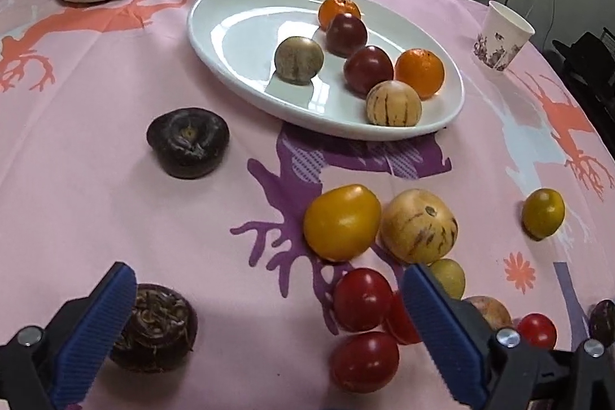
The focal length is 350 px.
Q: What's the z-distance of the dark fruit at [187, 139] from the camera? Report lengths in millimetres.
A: about 199 mm
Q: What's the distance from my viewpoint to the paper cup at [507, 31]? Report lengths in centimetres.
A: about 32 cm
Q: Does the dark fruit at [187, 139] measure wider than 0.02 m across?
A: yes
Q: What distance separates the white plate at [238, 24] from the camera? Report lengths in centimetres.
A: about 31 cm
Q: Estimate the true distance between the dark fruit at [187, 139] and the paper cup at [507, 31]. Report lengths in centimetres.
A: about 39 cm
